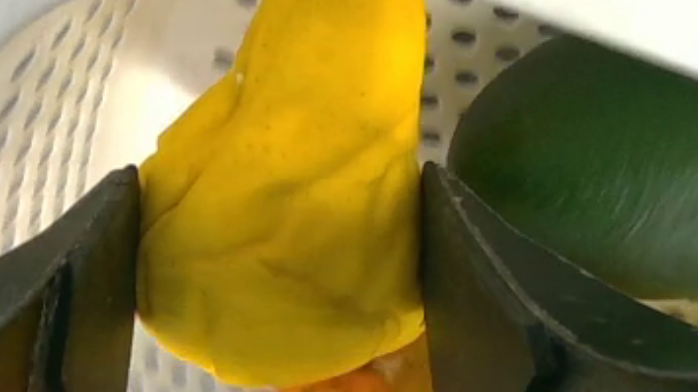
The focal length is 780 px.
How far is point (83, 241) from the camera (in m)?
0.10
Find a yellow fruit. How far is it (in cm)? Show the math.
Location: (279, 188)
Opposite edges: (140, 171), (416, 175)
Size in the image = √((416 - 140)² + (175 - 171)²) = 276 px
Real size ≈ 5.0 cm
Depth = focal length · real size / size in the image = 780 · 5.0 / 276 = 14.1 cm
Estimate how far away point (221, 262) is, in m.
0.13
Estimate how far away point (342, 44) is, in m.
0.13
